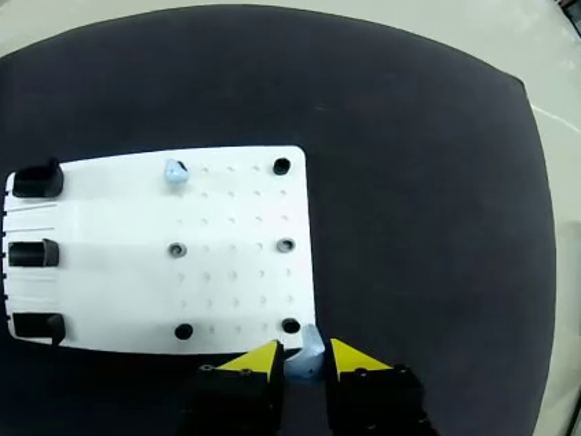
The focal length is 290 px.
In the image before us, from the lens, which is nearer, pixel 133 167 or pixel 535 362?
pixel 133 167

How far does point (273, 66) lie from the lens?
0.248 m

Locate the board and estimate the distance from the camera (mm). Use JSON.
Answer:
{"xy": [166, 250], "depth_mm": 203}

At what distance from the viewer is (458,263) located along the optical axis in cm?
24.7

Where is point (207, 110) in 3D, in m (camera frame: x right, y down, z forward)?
(-0.072, -0.093, 0.230)

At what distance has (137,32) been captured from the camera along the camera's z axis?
234 mm

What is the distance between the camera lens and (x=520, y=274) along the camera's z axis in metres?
0.260

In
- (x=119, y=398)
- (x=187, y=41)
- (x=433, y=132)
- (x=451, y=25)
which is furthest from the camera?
(x=451, y=25)

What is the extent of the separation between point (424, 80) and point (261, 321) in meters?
0.300

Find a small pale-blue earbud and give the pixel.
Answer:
(311,346)

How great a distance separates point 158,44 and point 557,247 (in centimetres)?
59.5

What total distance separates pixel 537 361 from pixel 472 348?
6.15 inches

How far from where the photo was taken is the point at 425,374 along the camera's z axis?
223 millimetres

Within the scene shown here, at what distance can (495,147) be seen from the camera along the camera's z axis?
0.925 feet

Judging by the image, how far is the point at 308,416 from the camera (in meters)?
0.202

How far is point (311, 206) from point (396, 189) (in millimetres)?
81

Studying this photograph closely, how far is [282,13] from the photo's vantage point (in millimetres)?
264

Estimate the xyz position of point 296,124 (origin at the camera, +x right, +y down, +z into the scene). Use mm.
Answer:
(4, -81, 241)

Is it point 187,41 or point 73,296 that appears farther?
point 187,41
